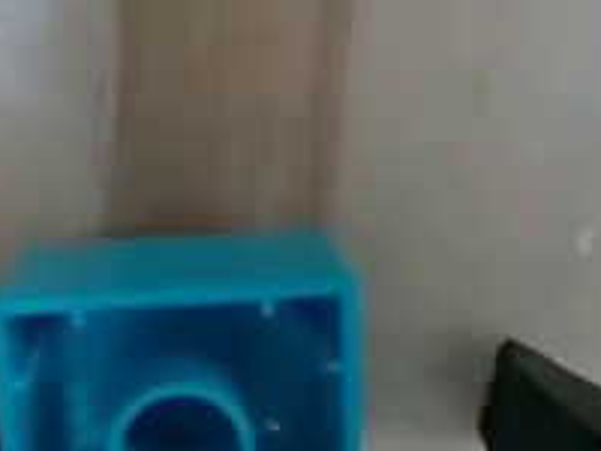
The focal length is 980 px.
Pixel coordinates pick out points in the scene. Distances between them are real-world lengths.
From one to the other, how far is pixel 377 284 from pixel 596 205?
2.5 cm

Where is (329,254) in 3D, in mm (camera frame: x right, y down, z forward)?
(2, 3, 89)

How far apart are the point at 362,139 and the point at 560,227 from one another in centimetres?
2.4

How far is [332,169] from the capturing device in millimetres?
103

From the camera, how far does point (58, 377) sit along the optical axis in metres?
0.086

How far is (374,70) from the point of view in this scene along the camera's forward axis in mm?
101

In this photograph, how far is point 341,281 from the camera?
81 millimetres

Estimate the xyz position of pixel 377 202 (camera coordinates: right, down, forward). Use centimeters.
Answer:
(0.8, -0.2, 10.5)

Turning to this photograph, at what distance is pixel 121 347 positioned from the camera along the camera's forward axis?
87mm

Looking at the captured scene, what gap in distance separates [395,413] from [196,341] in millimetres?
32

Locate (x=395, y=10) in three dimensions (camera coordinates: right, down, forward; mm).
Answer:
(9, -21, 100)

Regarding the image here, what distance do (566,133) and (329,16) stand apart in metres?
0.028

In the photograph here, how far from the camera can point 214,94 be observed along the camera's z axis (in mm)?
99

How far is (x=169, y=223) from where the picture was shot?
0.102 m

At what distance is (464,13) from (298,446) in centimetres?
4.6

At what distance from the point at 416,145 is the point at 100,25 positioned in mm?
34

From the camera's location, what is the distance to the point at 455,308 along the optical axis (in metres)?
0.109

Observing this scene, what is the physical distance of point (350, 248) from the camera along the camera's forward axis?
0.105 m

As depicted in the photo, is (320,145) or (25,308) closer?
(25,308)

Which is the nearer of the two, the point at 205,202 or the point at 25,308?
the point at 25,308
